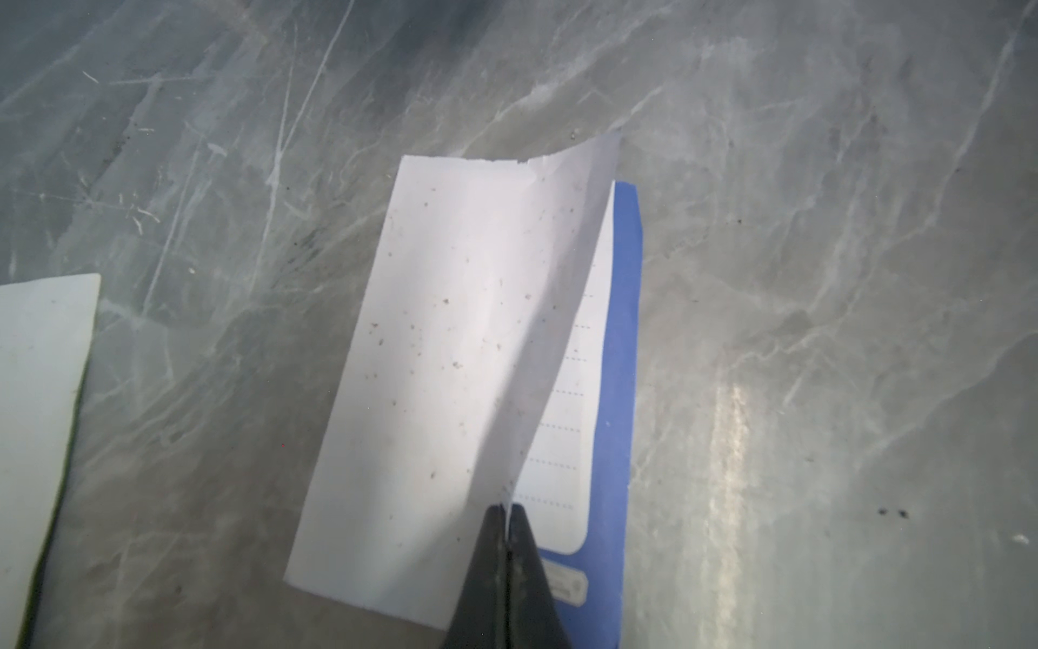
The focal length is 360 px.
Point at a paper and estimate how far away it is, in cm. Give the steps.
Pixel: (481, 269)
Edge pixels: (354, 332), (552, 388)
Span in the image = sqrt((552 - 354)^2 + (388 - 332)^2) = 206 px
True span: about 6.5 cm
Distance = focal length * true span / span in the image = 360 * 6.5 / 206 = 11.4 cm
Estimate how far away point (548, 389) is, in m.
0.106
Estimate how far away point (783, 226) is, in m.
0.115
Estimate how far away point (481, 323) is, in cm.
11.3
